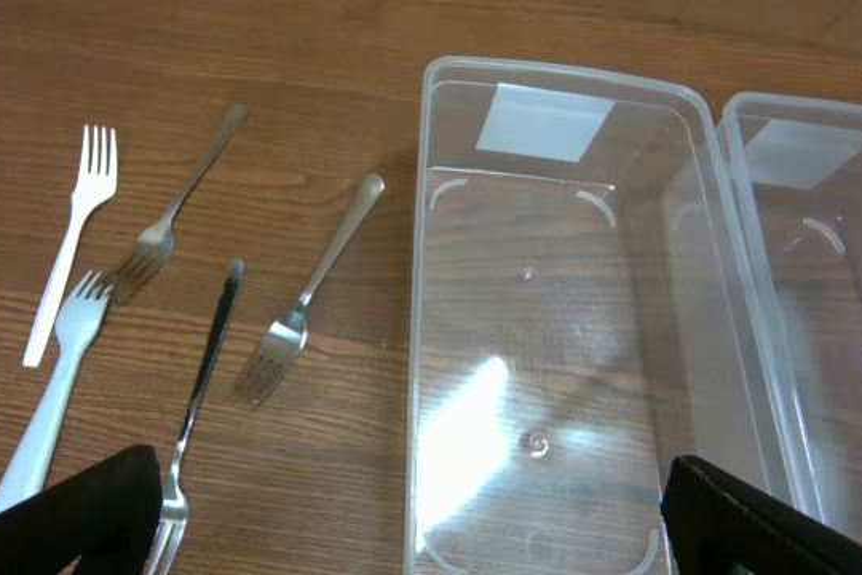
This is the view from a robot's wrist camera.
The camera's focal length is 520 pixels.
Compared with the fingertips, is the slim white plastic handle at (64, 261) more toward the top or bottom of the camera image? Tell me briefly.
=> The slim white plastic handle at (64, 261) is closer to the top edge than the fingertips.
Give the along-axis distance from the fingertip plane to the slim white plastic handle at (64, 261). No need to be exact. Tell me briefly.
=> Something like 10 in.
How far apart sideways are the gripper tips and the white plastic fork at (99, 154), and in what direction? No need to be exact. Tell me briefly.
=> Best guess: 9 in left.
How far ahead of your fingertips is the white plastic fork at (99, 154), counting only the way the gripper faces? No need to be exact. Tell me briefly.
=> 12 in in the pointing direction.
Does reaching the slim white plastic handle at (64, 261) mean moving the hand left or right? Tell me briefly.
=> For the slim white plastic handle at (64, 261), it's left.
